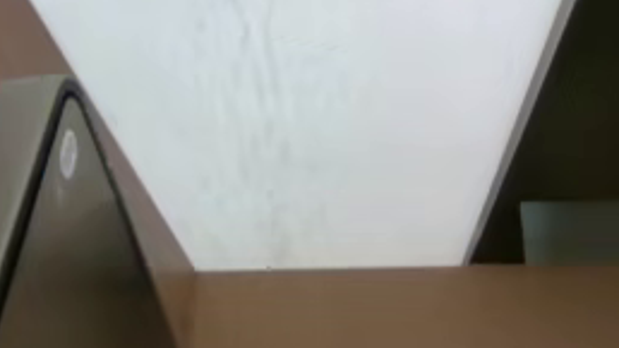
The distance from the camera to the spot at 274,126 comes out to 70.4cm.
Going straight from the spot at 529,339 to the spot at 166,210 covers 46.4cm.
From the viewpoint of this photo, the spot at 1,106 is 10.4cm away.
